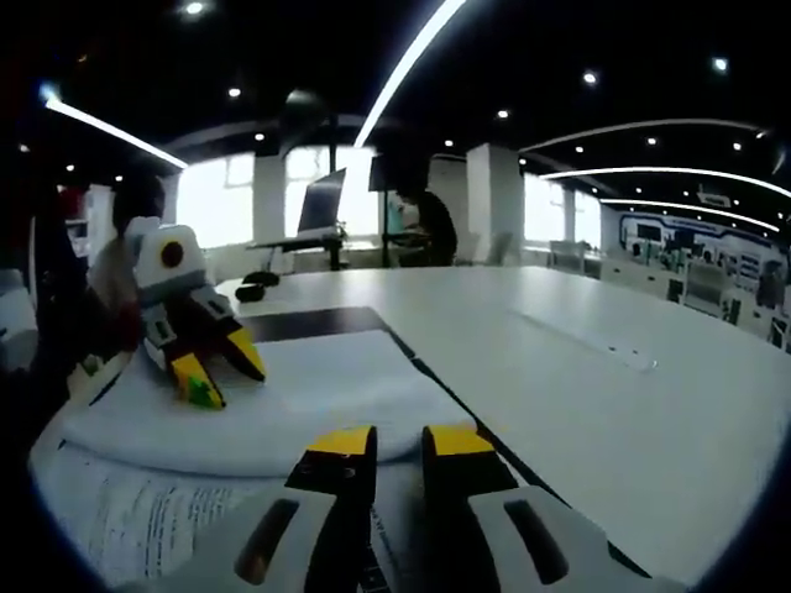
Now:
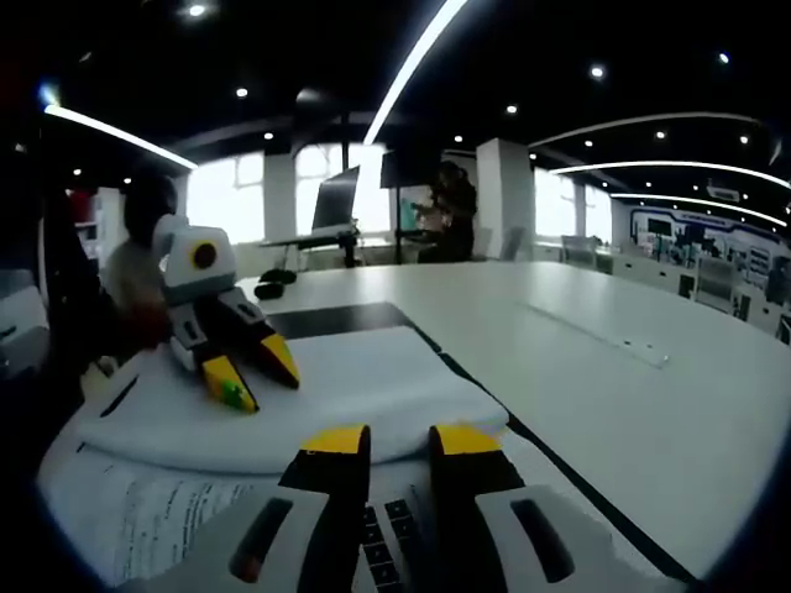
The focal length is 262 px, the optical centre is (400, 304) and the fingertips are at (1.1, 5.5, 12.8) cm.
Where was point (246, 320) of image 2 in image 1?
[214, 316]
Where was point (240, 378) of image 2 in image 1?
[208, 377]
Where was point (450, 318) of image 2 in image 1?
[429, 322]
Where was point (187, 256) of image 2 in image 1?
[156, 255]
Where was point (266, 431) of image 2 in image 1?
[233, 430]
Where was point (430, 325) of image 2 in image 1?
[407, 329]
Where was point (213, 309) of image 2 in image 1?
[182, 307]
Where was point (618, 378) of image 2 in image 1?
[603, 387]
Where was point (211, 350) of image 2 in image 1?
[180, 348]
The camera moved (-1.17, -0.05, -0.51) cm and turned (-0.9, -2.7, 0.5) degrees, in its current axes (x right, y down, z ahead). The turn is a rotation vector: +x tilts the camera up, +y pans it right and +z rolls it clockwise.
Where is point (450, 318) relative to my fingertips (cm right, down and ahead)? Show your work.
Match in image 1: (429, 322)
Lens distortion: small
With the camera's turn undone = (429, 322) rotated by (0.9, 2.7, -0.5) degrees = (442, 318)
Disparity in x = 442 - 450 = -8 px, too small to triangulate
Depth by eye ≈ 33.9 cm
Right of the camera = (x - centre x) · depth / focal length = (450 - 400) · 33.9 / 262 = 6.5 cm
Down from the camera = (y - centre y) · depth / focal length = (318 - 304) · 33.9 / 262 = 1.8 cm
Offset = (right, down, depth) - fingertips = (6.5, 1.8, 33.9) - (1.1, 5.5, 12.8) = (5.4, -3.7, 21.1) cm
Between the fingers? no
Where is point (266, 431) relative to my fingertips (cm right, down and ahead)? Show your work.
Match in image 1: (233, 430)
Lens distortion: too large to triangulate
Depth by eye ≈ 12.9 cm
Right of the camera ≈ -8.0 cm
Down from the camera ≈ 7.7 cm
Offset = (right, down, depth) - fingertips = (-8.0, 7.7, 12.9) - (1.1, 5.5, 12.8) = (-9.1, 2.2, 0.1) cm
Between the fingers? no
